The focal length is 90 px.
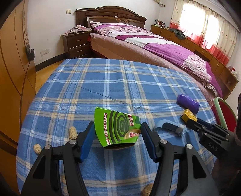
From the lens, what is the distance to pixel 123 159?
11.8 cm

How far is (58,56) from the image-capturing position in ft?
4.357

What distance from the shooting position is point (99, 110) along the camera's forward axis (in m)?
0.119

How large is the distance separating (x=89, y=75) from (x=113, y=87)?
82 millimetres

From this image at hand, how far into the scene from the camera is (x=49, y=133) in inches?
4.84

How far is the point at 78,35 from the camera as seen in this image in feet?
3.617

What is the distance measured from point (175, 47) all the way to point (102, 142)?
1.703 m

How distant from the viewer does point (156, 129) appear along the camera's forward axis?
14.8 centimetres

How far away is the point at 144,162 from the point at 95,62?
307 millimetres

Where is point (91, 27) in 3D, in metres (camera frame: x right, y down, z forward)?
(-0.508, -1.314, 1.237)

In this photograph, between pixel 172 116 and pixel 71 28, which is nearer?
pixel 172 116

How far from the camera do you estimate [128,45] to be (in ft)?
2.834

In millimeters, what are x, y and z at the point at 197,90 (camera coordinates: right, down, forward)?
(323, -37, 280)

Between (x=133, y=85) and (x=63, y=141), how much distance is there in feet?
0.660

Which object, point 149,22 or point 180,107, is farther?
point 149,22

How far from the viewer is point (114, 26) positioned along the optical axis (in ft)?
4.338

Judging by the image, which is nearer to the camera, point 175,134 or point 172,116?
point 175,134
